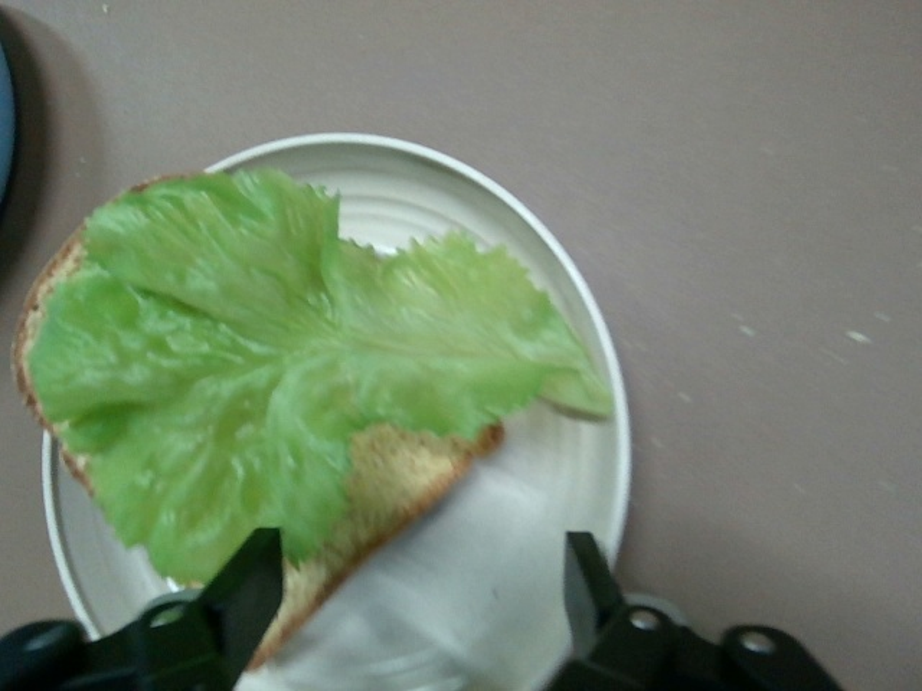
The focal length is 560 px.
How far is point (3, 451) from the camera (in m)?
0.230
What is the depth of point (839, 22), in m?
0.180
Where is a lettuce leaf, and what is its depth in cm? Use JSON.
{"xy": [216, 351], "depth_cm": 14.3}
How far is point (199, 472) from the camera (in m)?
0.141
